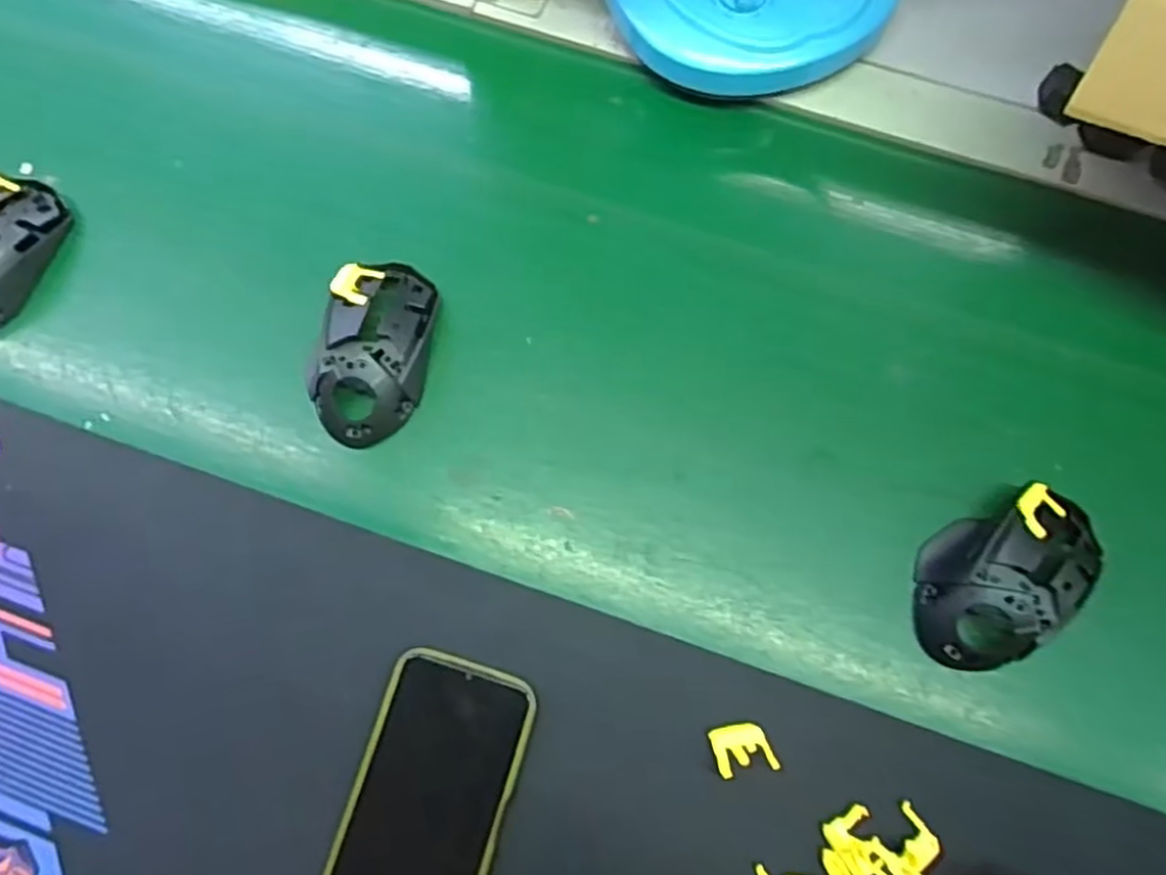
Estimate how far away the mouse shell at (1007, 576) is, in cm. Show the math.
Opposite edges: (914, 631), (1097, 537)
Physical span ≈ 11.5 cm
Span in the image = √((1097 - 914)² + (631 - 537)²) = 206 px
Focal length ≈ 740 px
Depth = focal length · physical span / span in the image = 740 · 11.5 / 206 = 41.3 cm
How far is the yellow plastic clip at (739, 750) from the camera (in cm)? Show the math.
Opposite edges: (712, 755), (770, 744)
Physical span ≈ 3.1 cm
Span in the image = √((770 - 712)² + (755 - 744)²) = 59 px
Depth = focal length · physical span / span in the image = 740 · 3.1 / 59 = 38.9 cm
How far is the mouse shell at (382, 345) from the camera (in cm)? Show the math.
Opposite edges: (394, 262), (354, 449)
Physical span ≈ 11.7 cm
Span in the image = √((394 - 354)² + (449 - 262)²) = 191 px
Depth = focal length · physical span / span in the image = 740 · 11.7 / 191 = 45.3 cm
